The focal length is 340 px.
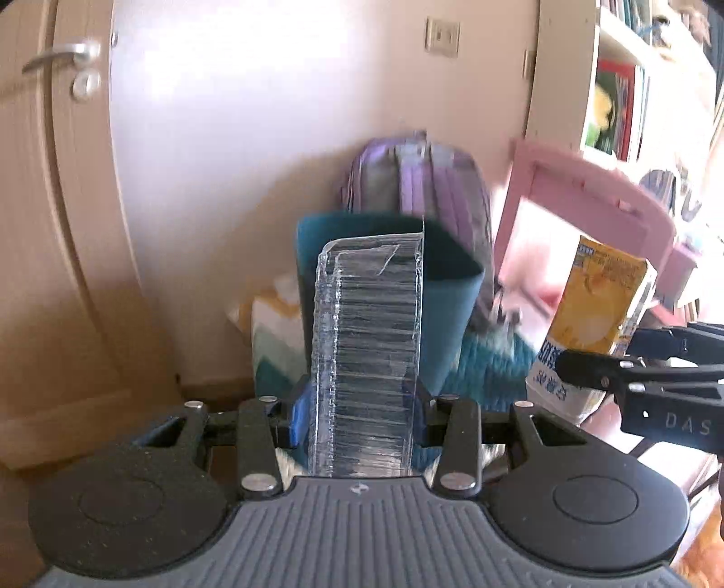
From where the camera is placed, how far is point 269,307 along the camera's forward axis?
0.75 meters

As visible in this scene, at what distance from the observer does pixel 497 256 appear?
89.0cm

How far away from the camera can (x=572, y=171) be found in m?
0.58

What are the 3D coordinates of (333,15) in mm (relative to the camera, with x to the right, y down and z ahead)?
(-41, -568, 483)

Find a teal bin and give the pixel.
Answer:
[453,308]

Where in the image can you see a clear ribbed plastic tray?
[369, 344]

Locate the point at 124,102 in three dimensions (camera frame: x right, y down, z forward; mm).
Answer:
(-450, -396, 461)

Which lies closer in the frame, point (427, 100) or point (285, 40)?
point (285, 40)

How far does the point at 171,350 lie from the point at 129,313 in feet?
0.79

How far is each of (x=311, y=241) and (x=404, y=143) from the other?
1.064ft

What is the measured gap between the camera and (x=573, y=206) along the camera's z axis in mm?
623

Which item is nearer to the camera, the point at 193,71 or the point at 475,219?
the point at 193,71

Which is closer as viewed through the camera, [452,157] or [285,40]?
[285,40]

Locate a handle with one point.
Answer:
(65, 50)

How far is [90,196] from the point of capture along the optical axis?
17.75 inches

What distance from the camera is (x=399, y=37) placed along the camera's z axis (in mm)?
540

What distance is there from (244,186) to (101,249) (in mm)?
324

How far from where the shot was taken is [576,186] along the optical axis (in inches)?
23.62

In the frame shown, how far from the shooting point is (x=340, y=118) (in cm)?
62.3

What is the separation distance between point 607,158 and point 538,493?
841 mm
